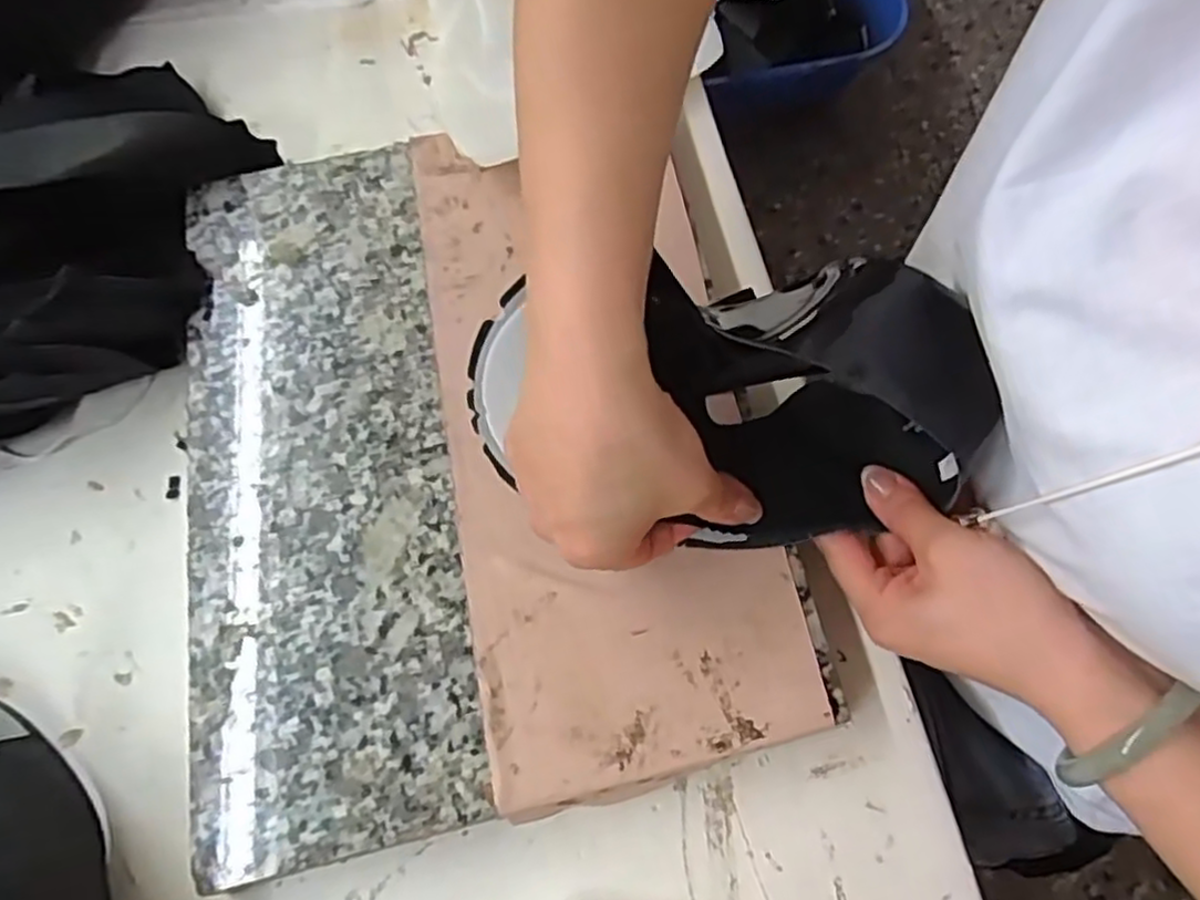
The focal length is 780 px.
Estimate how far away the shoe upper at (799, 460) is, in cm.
34.2
